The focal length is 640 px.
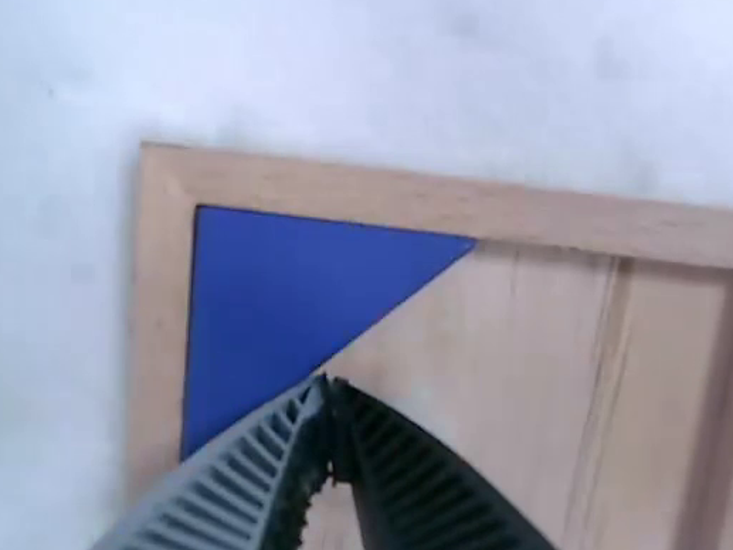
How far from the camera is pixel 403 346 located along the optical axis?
0.12 m

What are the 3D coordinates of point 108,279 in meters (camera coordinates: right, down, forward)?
(-0.047, 0.001, 0.116)

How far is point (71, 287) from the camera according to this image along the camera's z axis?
11.6cm

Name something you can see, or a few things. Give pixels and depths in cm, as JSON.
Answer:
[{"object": "tray", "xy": [479, 206], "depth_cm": 11.3}, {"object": "blue triangle", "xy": [274, 292], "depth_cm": 11.5}]

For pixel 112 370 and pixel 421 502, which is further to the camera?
pixel 112 370

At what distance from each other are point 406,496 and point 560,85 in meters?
0.07

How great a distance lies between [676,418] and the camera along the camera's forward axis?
0.404ft

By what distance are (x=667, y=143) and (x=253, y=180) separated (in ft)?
0.24

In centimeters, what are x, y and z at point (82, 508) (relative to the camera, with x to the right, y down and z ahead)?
(-5.5, 4.5, 12.3)

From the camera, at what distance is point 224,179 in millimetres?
111

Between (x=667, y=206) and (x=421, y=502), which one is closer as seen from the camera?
(x=421, y=502)

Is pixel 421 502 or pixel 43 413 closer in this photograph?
pixel 421 502

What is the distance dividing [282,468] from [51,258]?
0.187 ft

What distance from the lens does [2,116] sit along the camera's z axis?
0.11 m

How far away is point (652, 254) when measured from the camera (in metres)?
0.12

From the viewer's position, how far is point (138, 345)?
0.382 feet

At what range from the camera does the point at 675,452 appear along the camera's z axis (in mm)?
124

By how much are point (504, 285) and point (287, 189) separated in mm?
43
